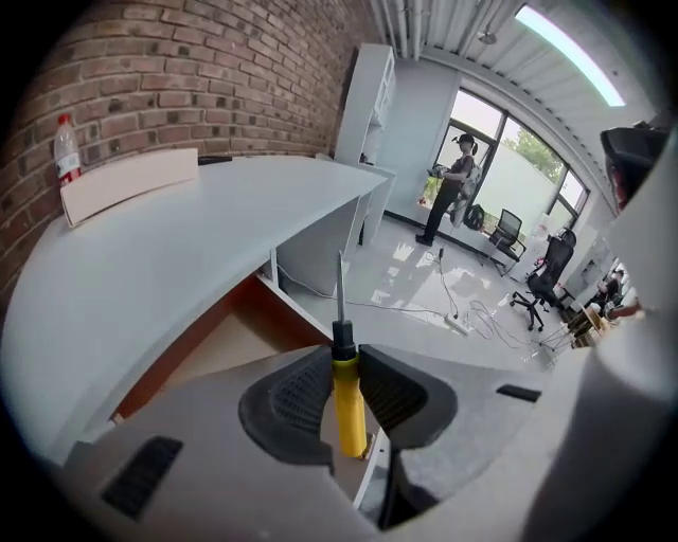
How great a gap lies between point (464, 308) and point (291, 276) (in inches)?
60.08

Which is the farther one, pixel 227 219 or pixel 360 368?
pixel 227 219

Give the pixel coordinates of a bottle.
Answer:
[67, 149]

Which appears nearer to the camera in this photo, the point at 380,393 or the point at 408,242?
the point at 380,393

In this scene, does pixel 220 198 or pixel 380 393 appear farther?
pixel 220 198

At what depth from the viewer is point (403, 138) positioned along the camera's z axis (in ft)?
6.41

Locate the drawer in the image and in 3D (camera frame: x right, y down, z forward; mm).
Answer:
(217, 342), at (-228, 135, 231)

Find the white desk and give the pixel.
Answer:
(160,245)

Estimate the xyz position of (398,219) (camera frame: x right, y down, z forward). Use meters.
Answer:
(1.009, -0.887, 2.718)

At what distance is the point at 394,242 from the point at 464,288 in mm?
984

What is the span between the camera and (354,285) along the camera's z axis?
117.8 cm

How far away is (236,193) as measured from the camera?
201 millimetres

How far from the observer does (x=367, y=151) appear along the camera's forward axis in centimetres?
178.5

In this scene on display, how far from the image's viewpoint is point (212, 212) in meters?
0.15

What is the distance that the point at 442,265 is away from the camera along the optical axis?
180.5cm

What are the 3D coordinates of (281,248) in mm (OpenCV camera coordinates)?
(-367, -122, 909)

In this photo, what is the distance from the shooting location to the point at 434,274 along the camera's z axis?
1.59m

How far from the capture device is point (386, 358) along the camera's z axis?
7.5 cm

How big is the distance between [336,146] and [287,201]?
1470 millimetres

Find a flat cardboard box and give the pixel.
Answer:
(128,183)

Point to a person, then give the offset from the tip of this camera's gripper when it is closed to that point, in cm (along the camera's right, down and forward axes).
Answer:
(455, 192), offset (147.3, -106.8, 162.2)

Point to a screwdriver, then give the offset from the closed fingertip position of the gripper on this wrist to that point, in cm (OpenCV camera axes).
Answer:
(349, 397), offset (-0.4, 4.0, -1.3)

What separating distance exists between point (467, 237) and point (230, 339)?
3529 millimetres
